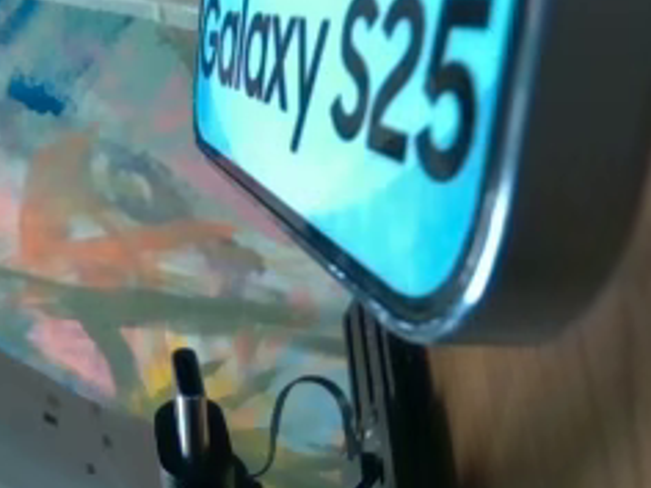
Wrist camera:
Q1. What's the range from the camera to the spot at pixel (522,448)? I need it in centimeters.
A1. 42.0 centimeters.

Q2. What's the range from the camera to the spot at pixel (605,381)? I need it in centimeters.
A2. 37.4 centimeters.

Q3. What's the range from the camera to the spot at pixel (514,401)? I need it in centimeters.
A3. 43.6 centimeters.

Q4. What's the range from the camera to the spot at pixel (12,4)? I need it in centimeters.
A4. 84.3 centimeters.

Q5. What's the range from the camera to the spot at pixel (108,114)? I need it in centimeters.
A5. 94.8 centimeters.

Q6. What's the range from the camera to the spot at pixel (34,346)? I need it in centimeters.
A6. 123.3 centimeters.

